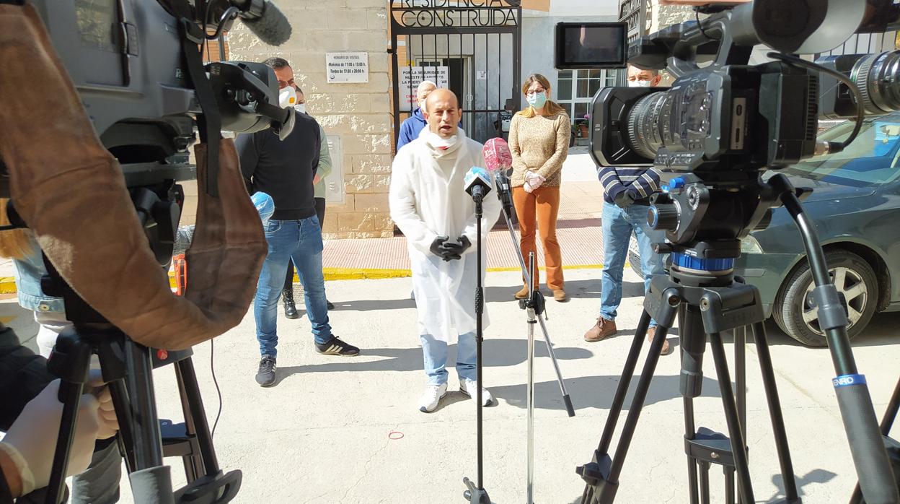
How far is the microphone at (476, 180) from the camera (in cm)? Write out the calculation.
Edge pixels: (482, 167), (483, 200)
Real span across the view ≈ 14.3 cm
Span in pixels = √((483 - 482)² + (200 - 167)²) = 33 px
Focal length ≈ 630 px
Distance = focal length × real span / span in pixels = 630 × 14.3 / 33 = 273.0 cm
